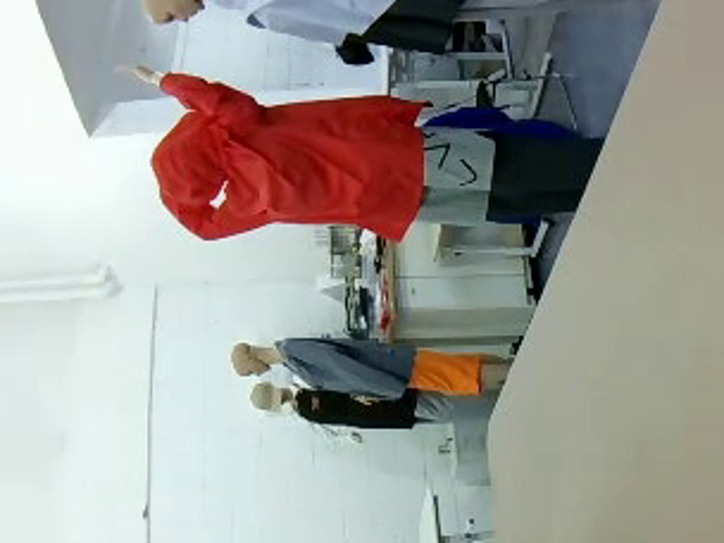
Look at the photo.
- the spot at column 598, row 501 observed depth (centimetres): 71
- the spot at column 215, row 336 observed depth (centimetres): 595
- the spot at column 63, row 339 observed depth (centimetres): 587
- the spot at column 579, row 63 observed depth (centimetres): 340
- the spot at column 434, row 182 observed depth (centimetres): 257
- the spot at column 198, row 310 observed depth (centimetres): 601
